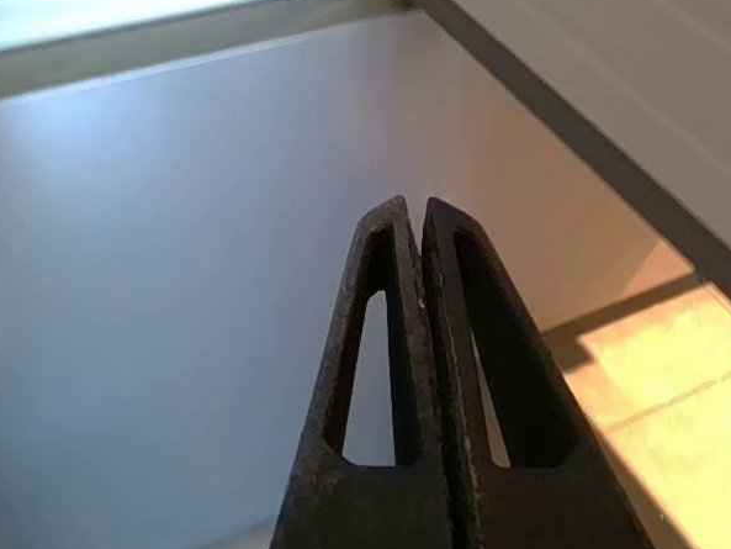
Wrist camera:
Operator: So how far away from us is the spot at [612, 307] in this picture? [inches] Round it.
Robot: About 60 inches.
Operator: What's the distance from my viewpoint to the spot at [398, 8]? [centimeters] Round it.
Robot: Its depth is about 68 centimeters.
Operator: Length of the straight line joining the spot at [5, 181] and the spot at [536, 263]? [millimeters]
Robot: Close to 783 millimeters.
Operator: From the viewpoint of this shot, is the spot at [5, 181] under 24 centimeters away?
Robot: Nope
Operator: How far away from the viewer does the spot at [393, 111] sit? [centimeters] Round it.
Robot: The depth is 74 centimeters.
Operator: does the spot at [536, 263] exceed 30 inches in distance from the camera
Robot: Yep
